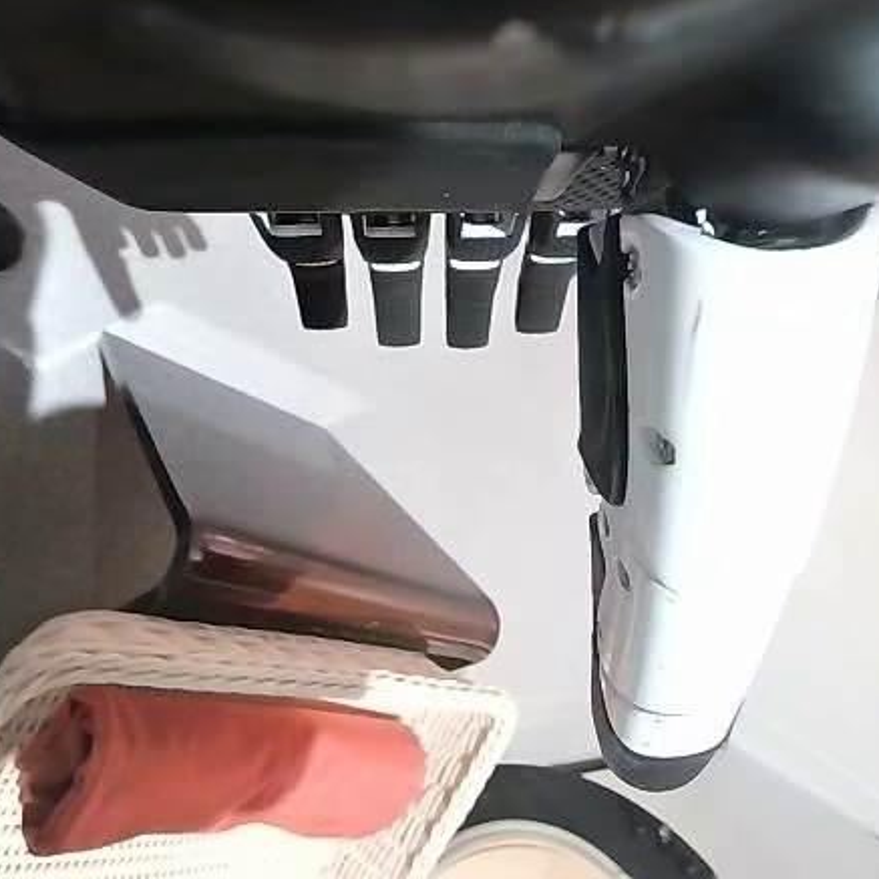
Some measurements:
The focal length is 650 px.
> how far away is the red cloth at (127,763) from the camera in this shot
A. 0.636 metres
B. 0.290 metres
B. 0.290 metres
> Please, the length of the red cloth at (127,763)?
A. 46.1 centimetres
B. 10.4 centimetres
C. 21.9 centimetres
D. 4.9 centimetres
C. 21.9 centimetres
